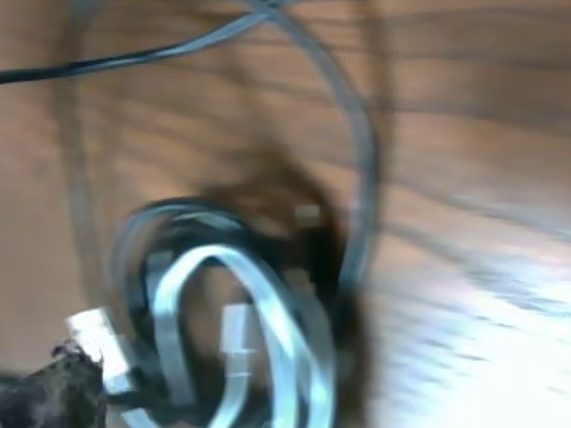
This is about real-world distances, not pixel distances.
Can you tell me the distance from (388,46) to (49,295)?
252mm

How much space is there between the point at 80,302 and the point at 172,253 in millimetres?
118

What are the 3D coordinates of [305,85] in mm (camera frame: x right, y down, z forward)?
(7, -41, 175)

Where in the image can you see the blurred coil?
[224,376]

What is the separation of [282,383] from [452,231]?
0.068 m

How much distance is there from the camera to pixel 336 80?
16.7 cm

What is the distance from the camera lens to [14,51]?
31.5 centimetres

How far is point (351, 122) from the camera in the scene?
0.165 meters

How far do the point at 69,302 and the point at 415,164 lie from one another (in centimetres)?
22.6

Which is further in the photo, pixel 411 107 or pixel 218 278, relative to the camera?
pixel 218 278

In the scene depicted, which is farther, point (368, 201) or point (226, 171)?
point (226, 171)

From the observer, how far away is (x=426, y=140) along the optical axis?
14.8 centimetres

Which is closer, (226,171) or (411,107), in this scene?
(411,107)

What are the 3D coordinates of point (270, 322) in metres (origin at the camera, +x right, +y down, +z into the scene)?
(-0.004, 0.032, 0.166)

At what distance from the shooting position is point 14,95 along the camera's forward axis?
32.2 cm

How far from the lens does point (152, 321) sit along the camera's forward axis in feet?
0.745

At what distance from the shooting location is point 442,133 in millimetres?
144

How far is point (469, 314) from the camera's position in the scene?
0.146 meters
